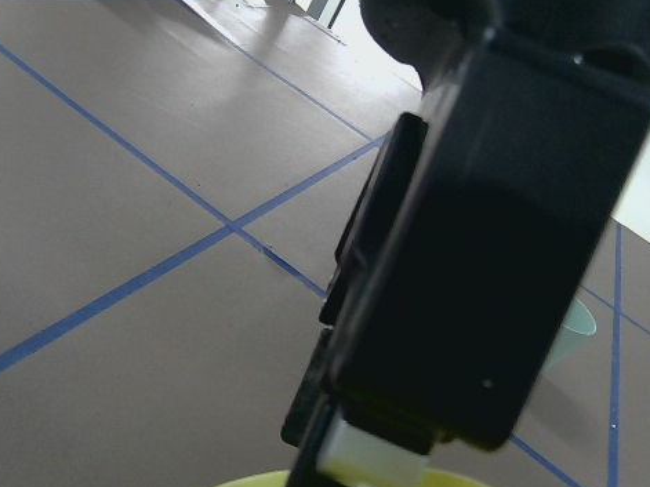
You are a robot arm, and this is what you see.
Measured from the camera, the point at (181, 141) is 27.5 in away.
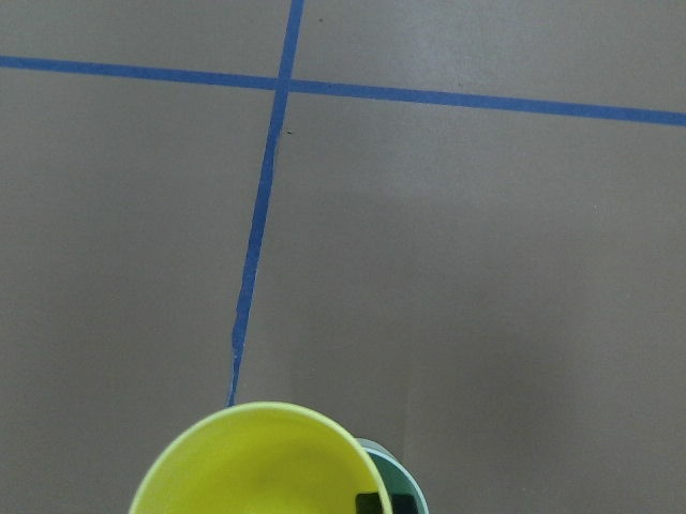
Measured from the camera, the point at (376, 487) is 6.5 in away.
